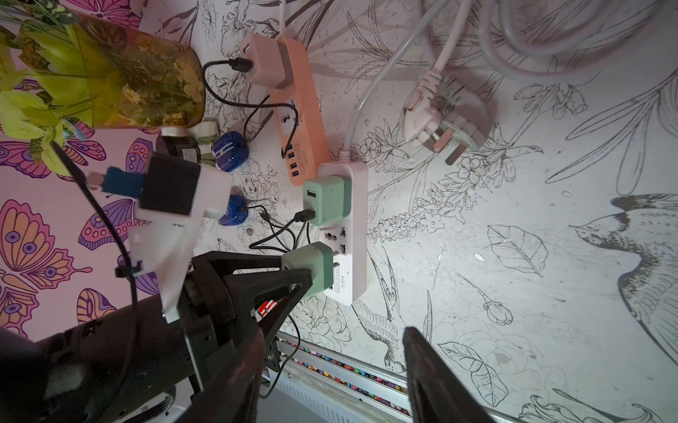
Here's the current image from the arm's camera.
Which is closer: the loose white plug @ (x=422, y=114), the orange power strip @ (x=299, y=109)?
loose white plug
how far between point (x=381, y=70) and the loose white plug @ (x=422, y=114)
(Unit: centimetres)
6.5
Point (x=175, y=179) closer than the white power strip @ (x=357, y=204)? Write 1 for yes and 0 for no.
1
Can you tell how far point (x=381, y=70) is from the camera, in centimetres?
22.4
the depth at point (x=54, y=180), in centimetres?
55.6
